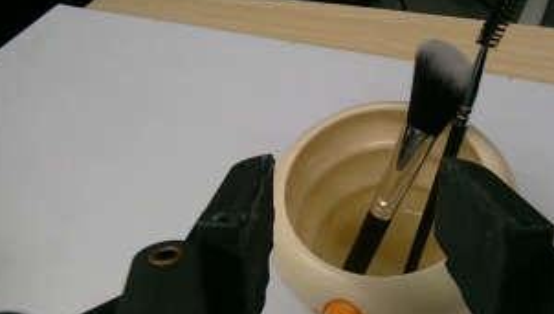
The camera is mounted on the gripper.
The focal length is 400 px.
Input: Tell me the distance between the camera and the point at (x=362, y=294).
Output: 0.13 m
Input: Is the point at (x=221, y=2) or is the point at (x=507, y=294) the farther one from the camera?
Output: the point at (x=221, y=2)
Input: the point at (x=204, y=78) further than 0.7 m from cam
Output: no
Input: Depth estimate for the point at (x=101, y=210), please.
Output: 0.32 m
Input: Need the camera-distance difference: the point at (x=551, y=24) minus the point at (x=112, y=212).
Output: 0.85 m
